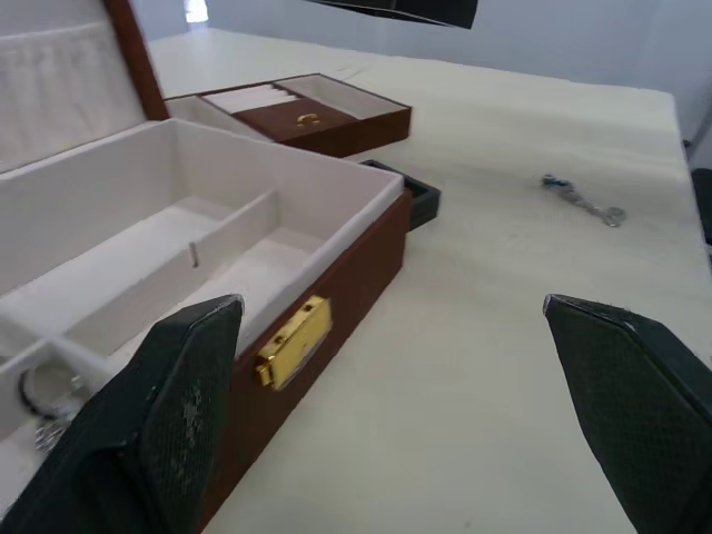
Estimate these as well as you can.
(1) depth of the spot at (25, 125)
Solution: The spot at (25, 125) sits about 0.227 m away.
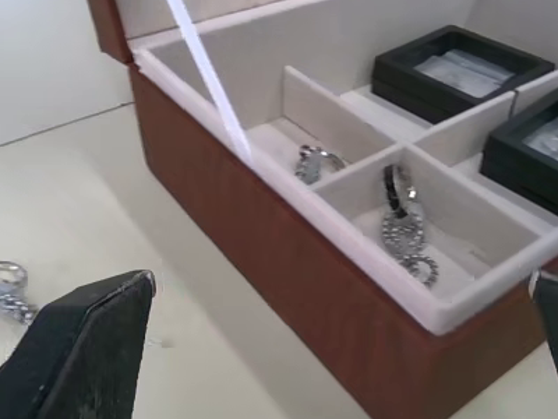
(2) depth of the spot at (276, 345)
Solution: The spot at (276, 345) sits about 0.184 m away.
